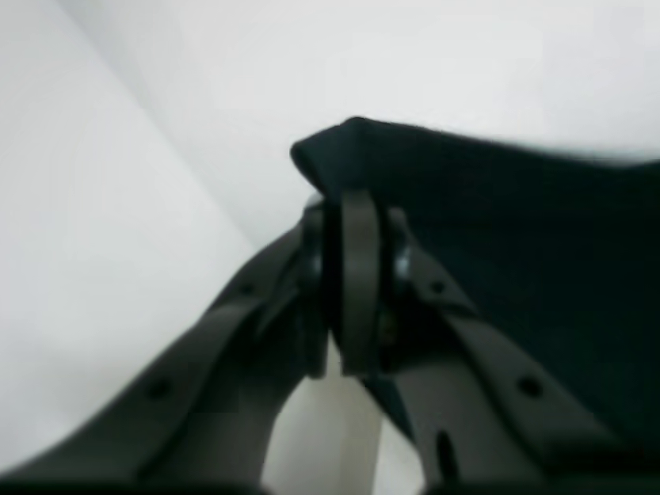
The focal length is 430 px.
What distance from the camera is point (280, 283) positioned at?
0.09m

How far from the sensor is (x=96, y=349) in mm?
508

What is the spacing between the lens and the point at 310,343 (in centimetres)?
9.9

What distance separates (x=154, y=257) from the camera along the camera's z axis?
57.9cm

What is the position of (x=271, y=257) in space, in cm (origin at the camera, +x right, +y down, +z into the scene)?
(-1.3, 0.2, 9.9)

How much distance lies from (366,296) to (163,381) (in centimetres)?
4.5

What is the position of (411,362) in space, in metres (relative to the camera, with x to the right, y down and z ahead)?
(0.018, 0.025, 0.092)

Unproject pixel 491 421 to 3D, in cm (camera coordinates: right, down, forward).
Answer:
(2.3, 2.4, 5.9)

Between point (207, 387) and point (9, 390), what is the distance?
50.4 centimetres

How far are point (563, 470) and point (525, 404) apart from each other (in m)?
0.01

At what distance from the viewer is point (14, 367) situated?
45.3cm

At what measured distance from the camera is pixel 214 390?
0.07 metres

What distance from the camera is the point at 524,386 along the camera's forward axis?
0.06 metres

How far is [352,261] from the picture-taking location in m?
0.09

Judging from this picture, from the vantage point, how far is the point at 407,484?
24.31 inches

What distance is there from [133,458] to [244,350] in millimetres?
25
